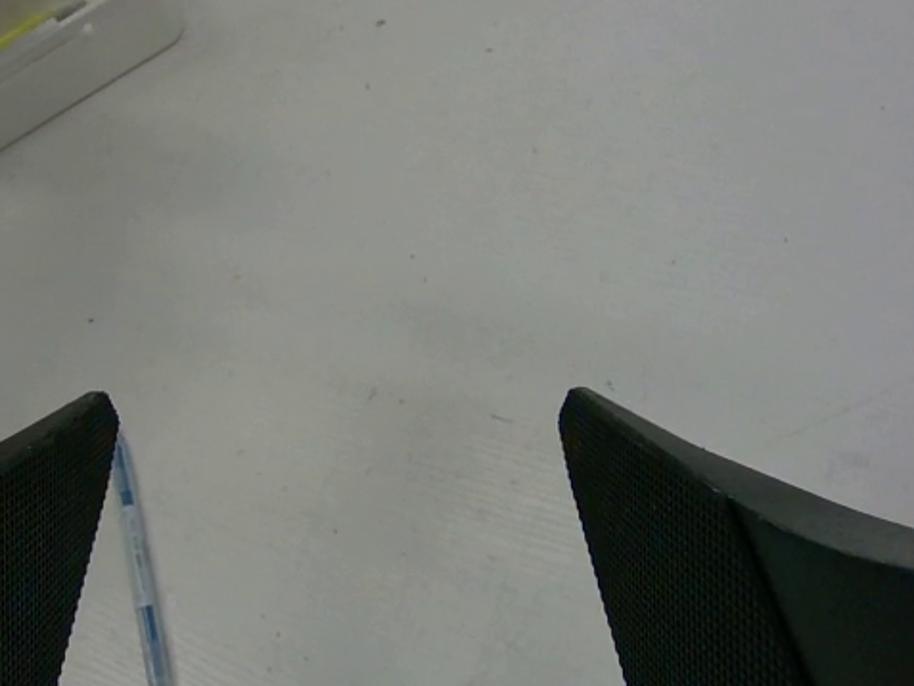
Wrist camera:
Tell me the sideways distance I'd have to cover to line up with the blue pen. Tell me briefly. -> For the blue pen: 8.2 centimetres to the left.
